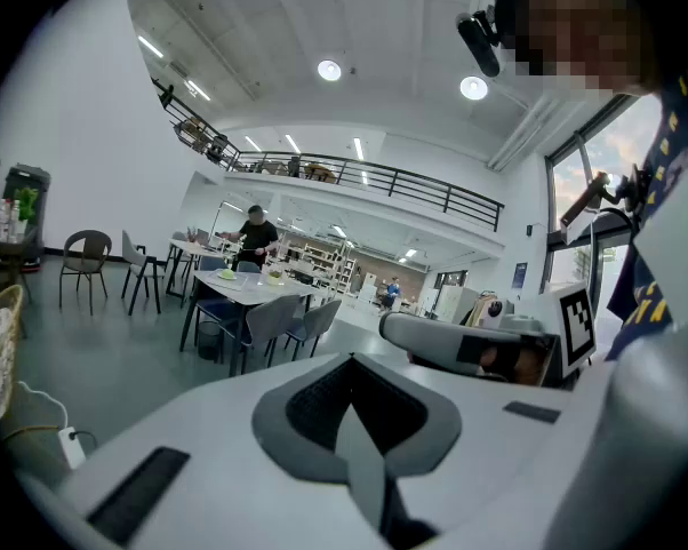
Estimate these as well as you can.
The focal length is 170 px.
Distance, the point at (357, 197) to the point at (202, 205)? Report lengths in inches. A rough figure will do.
230
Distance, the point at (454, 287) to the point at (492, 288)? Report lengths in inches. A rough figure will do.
43
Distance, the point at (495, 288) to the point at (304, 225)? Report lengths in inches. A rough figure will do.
170
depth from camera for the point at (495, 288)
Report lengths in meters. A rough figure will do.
2.75
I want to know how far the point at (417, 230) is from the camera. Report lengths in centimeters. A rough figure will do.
346
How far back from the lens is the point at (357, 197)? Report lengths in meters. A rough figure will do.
3.44
